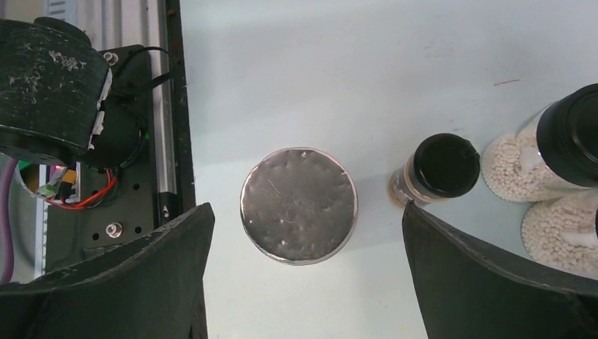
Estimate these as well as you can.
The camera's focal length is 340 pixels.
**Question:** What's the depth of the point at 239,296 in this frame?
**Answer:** About 29.7 centimetres.

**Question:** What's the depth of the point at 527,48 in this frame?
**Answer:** About 32.4 centimetres.

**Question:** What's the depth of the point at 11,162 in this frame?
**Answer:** About 33.2 centimetres.

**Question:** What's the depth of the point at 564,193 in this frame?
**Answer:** About 23.1 centimetres.

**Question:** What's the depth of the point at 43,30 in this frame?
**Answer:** About 20.6 centimetres.

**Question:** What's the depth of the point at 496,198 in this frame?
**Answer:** About 29.5 centimetres.

